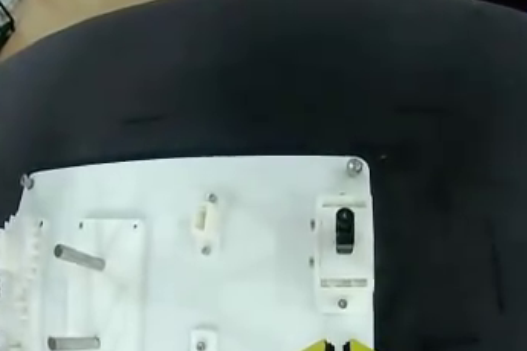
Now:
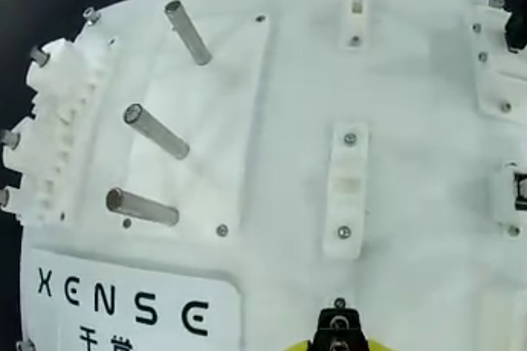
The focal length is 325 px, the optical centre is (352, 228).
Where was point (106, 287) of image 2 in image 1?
out of view
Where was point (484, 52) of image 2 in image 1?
[313, 258]
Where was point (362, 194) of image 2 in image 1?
out of view
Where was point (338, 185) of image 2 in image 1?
out of view
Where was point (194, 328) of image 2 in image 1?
out of view
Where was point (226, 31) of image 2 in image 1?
[114, 235]
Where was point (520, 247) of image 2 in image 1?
out of view
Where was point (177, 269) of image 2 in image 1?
out of view
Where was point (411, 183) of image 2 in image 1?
out of view
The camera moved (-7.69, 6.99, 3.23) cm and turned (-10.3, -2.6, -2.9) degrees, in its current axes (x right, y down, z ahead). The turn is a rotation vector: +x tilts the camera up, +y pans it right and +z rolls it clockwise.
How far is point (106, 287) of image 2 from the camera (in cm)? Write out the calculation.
Match in image 1: out of view, so can't triangulate
Depth by eye ~ 12.4 cm
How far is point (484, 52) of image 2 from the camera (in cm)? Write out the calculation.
Match in image 1: (313, 258)
Lens distortion: too large to triangulate
Depth by eye ~ 13.0 cm
